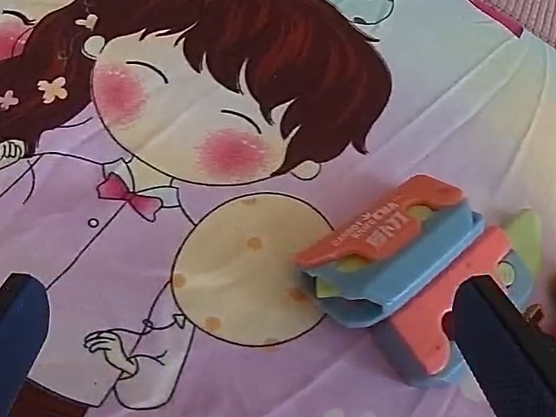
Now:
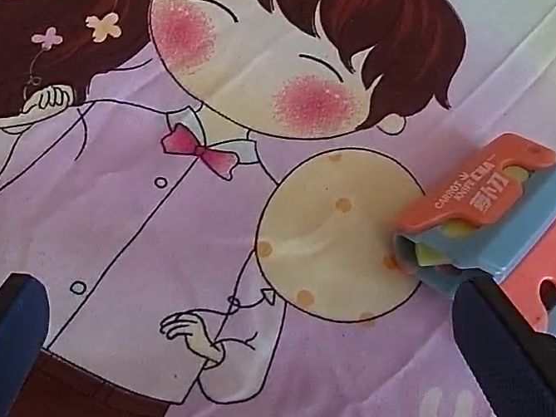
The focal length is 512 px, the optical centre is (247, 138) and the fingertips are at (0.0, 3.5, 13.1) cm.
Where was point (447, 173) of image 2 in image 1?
[355, 213]
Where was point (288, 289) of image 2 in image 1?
[198, 315]
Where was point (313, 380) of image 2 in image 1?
[216, 394]
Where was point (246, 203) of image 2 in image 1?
[166, 240]
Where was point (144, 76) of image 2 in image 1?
[85, 132]
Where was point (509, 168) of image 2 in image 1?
[413, 207]
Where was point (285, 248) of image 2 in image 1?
[198, 280]
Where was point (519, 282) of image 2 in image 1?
[415, 313]
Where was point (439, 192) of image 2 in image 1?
[341, 231]
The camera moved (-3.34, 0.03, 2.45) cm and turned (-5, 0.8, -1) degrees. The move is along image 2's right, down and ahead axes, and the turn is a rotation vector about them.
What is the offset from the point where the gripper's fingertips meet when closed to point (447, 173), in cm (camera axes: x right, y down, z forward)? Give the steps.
In image 1: (355, 213)
Lens distortion: too large to triangulate
Depth ≈ 18.5 cm
Right of the camera ≈ 7.7 cm
Down from the camera ≈ 1.3 cm
Offset = (right, down, depth) − fingertips = (7.7, 1.3, 18.5) − (0.0, 3.5, 13.1) = (7.7, -2.2, 5.4) cm
If I closed now, would that point be between the fingertips? no
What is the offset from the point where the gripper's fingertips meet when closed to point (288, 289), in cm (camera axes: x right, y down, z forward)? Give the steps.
In image 1: (198, 315)
Lens distortion: small
Corrected for the turn = (198, 315) rotated by (5, -0.8, 1) degrees = (189, 266)
Shift in x = 189 − 288 = -99 px
Pixels from centre = 189 − 247 = -58 px
Depth = (focal length × move right − pixels from centre × move ahead) ÷ shift = (512 × (-3.34) − (-58) × 2.45) ÷ (-99) = (-1710.08 − (-142.1)) ÷ (-99) = -1567.98 ÷ (-99) = 15.8 cm
Right of the camera ≈ 1.3 cm
Down from the camera ≈ 4.9 cm
Offset = (right, down, depth) − fingertips = (1.3, 4.9, 15.8) − (0.0, 3.5, 13.1) = (1.3, 1.4, 2.7) cm
If I closed now, would that point be between the fingertips? no
